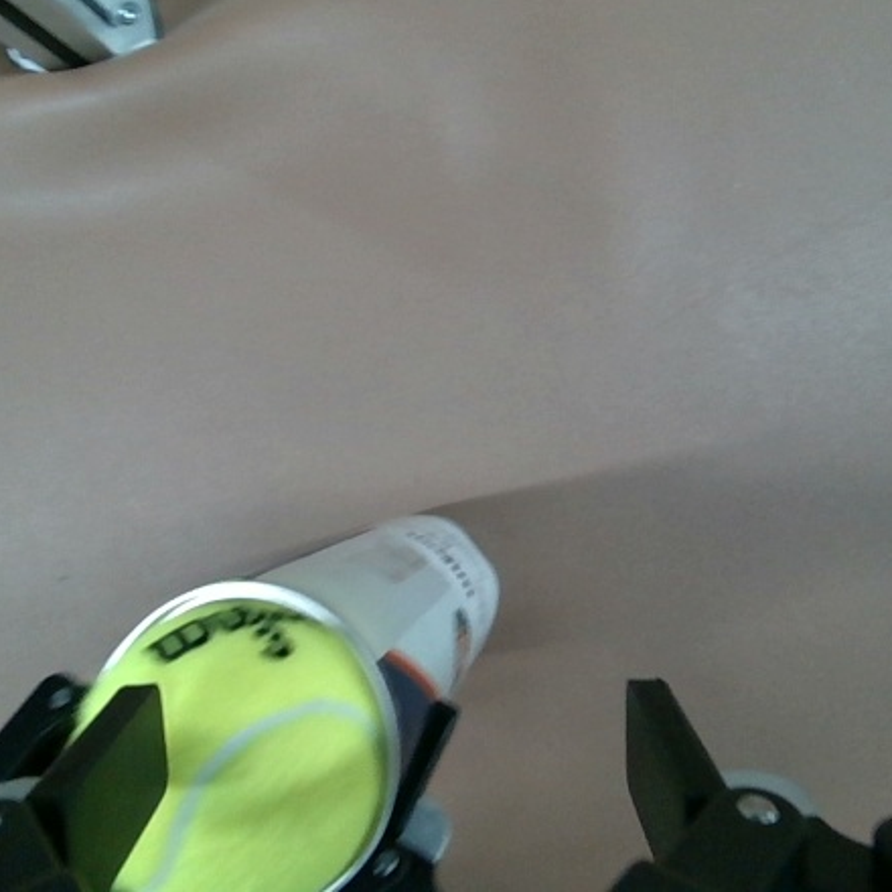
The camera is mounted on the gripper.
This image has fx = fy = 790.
If a flashlight at the yellow-green tennis ball at (272, 724) were aimed straight at the can at (408, 588), which way across the photo would its beam point, left or right?
=> Right
For a narrow frame that holds only half the photo, right or left, which half should go in so the yellow-green tennis ball at (272, 724) is included?
=> Left
